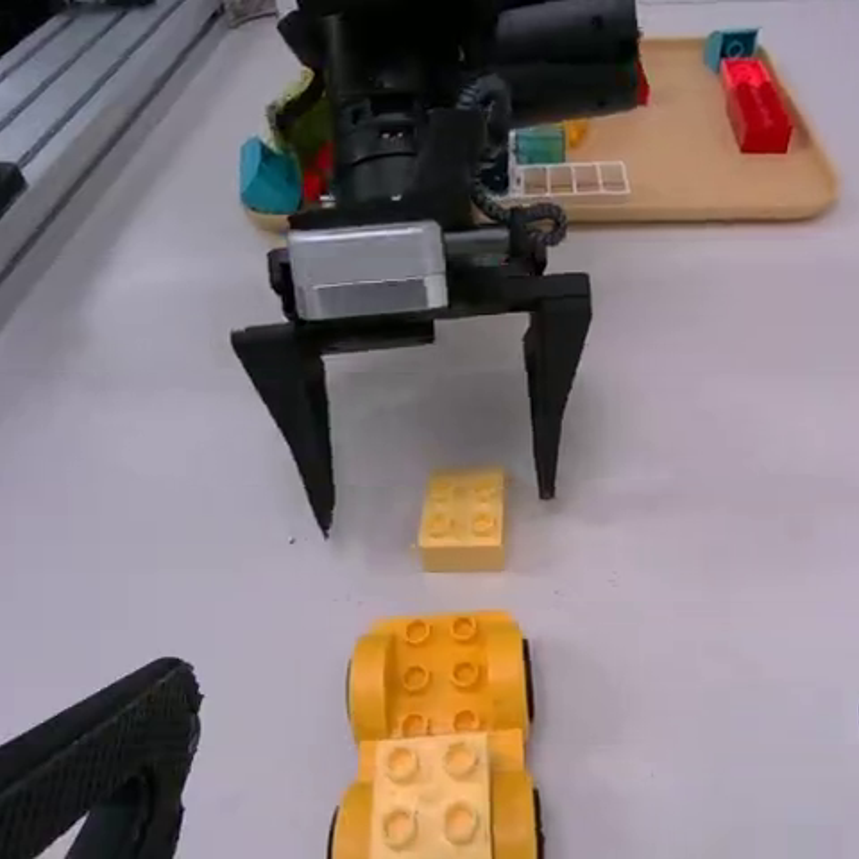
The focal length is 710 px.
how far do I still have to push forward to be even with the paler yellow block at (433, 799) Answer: Looks like 56 mm.
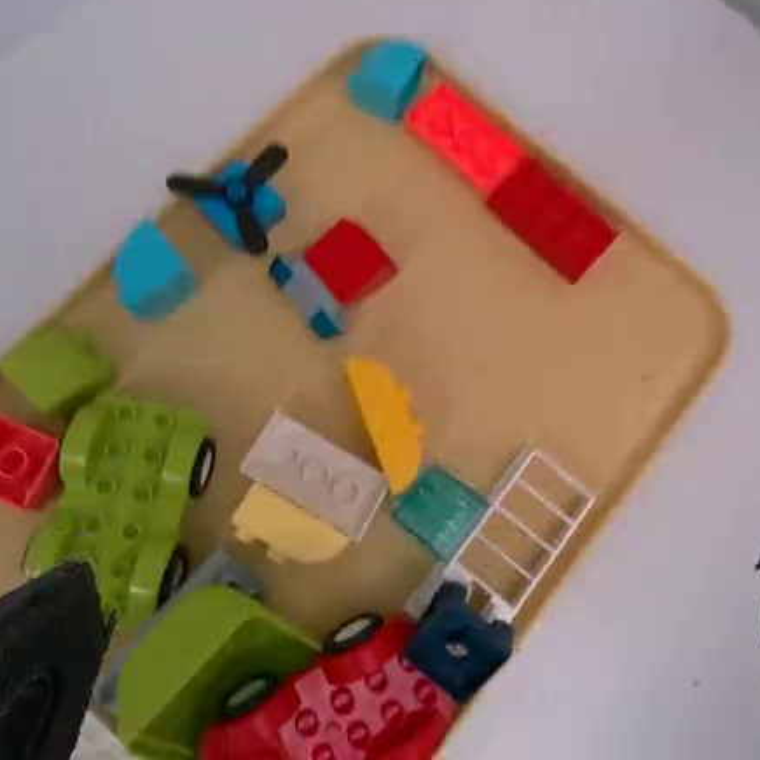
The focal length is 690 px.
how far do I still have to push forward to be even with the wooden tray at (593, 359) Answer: Looks like 250 mm.
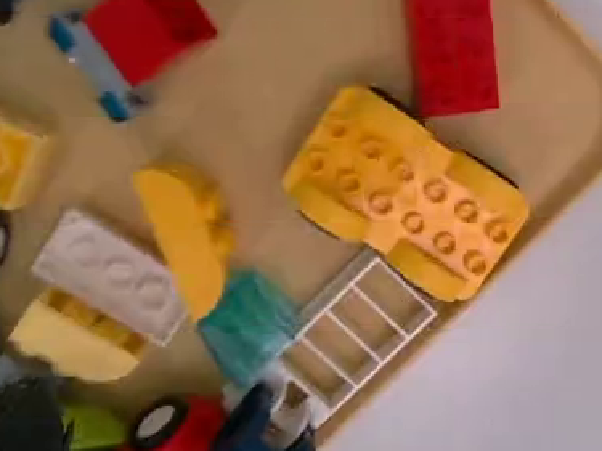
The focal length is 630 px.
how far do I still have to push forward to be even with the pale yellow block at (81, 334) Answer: Looks like 125 mm.
